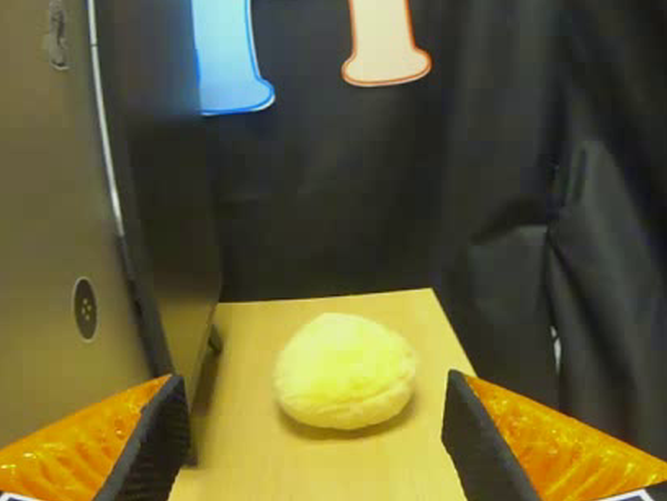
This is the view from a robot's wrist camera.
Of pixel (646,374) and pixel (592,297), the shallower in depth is pixel (646,374).
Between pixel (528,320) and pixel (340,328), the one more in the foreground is pixel (340,328).
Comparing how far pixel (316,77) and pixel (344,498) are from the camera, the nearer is pixel (344,498).
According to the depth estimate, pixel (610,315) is 789 mm from the camera.
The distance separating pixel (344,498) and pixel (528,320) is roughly 625 mm.
